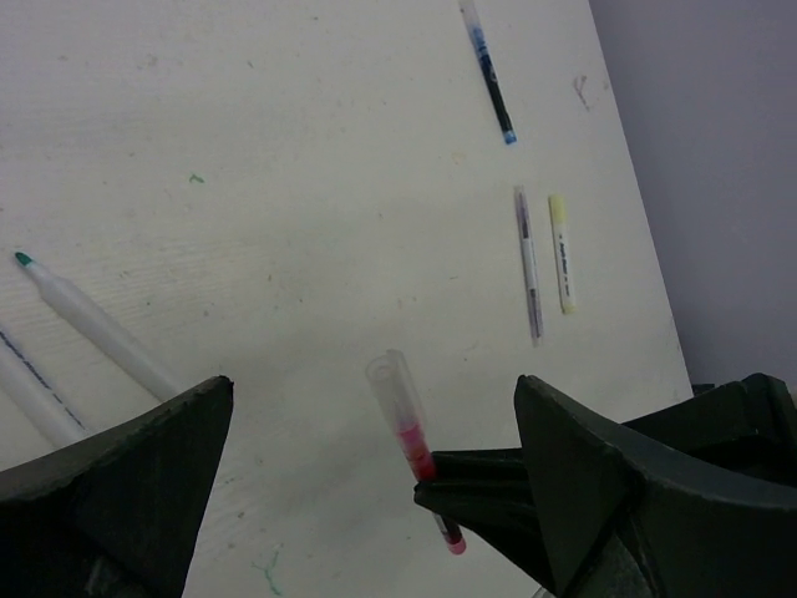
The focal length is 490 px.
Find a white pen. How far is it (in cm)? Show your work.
Location: (59, 292)
Edges: (87, 337), (107, 314)
Size in the image = sqrt((107 - 87)^2 + (337 - 314)^2) = 30 px
Physical size: about 1.4 cm
Depth = focal length * physical size / size in the image = 490 * 1.4 / 30 = 22.9 cm
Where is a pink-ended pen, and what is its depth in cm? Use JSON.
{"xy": [394, 370], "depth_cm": 33.2}
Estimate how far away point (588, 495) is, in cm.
9.2
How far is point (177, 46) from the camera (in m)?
0.277
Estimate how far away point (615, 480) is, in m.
0.081
